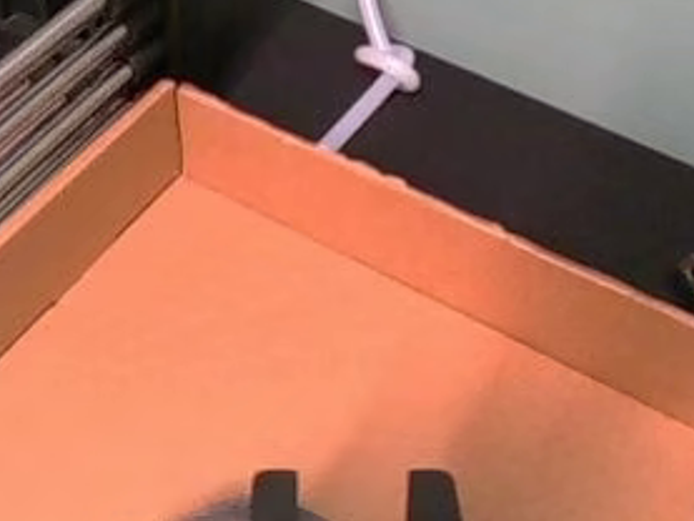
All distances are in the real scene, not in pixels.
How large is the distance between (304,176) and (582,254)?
0.094 m

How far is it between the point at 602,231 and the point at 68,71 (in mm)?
176

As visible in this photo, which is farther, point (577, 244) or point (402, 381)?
point (577, 244)

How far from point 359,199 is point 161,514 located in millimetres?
104

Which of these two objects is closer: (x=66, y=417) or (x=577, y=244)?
(x=66, y=417)

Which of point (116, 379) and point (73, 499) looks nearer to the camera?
point (73, 499)

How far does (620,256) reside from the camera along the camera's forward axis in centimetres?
32.1

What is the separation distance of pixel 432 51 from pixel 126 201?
5.66 inches

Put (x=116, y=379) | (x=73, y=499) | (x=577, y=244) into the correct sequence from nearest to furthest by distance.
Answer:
(x=73, y=499)
(x=116, y=379)
(x=577, y=244)

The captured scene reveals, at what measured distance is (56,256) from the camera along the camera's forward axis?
28.6 centimetres

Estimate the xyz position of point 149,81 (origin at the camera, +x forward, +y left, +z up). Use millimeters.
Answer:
(309, 63, 57)

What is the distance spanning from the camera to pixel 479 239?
0.911 feet

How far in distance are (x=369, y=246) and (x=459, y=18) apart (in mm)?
113

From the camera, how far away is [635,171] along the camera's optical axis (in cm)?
34.5

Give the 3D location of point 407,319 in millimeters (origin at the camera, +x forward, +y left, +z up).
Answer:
(299, -18, -17)

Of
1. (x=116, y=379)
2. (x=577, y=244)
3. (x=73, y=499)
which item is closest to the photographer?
(x=73, y=499)

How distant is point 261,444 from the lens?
27.1 cm

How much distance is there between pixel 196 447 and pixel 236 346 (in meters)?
0.034

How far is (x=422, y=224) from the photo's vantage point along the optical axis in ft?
0.936

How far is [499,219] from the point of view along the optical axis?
329 mm

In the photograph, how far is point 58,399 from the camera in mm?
276

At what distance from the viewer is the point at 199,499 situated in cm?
26.0

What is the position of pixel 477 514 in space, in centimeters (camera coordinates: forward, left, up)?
(26.2, -3.4, -6.6)
